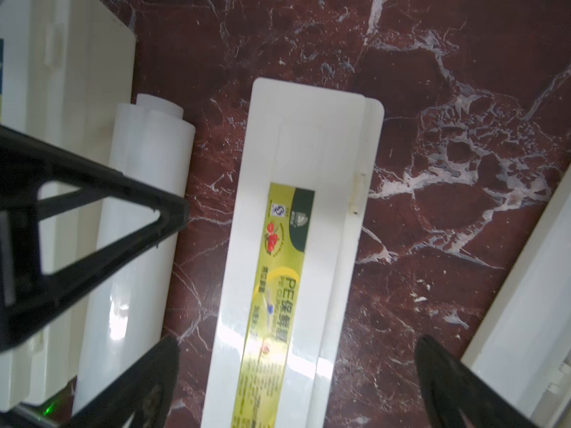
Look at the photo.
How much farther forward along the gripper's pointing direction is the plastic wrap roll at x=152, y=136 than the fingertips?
15 cm
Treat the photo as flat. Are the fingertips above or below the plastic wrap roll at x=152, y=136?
Below
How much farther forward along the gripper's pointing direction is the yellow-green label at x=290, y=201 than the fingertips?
8 cm
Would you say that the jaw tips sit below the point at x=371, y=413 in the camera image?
No
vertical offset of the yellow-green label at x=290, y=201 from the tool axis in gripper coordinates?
Up: 2 cm
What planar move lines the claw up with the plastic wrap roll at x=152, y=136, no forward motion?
Left: 13 cm and up: 5 cm
